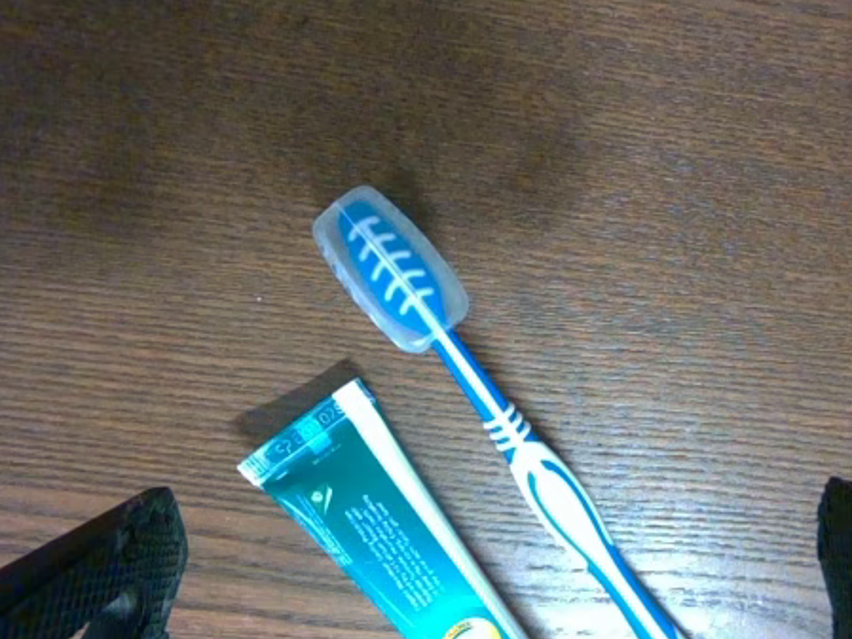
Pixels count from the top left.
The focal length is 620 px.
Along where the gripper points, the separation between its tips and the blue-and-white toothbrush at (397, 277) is 4.7 centimetres.
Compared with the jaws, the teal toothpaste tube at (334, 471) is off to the left.
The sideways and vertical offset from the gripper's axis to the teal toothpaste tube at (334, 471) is 3.4 centimetres left and 2.7 centimetres down.
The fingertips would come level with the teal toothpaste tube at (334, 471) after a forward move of 4.3 centimetres.
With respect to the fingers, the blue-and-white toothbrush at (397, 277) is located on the left.
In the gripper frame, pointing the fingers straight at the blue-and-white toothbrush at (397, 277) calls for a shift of 1.7 centimetres left and 2.2 centimetres up.
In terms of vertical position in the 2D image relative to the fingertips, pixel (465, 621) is further down.
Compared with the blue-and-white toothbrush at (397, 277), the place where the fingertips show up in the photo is lower.
